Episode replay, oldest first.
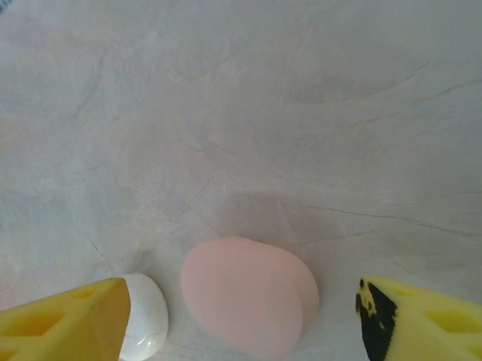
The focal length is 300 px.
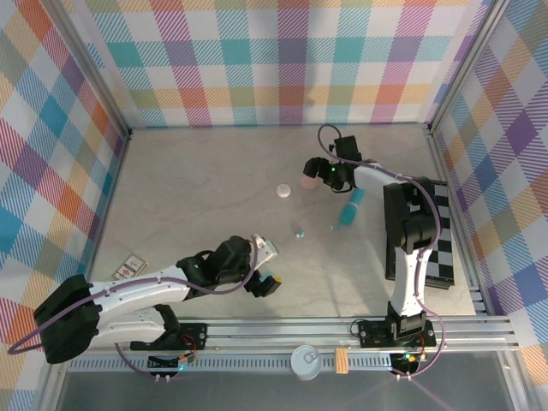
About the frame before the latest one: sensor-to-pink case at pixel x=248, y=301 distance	11.4 cm
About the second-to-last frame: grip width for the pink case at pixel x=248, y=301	5.6 cm
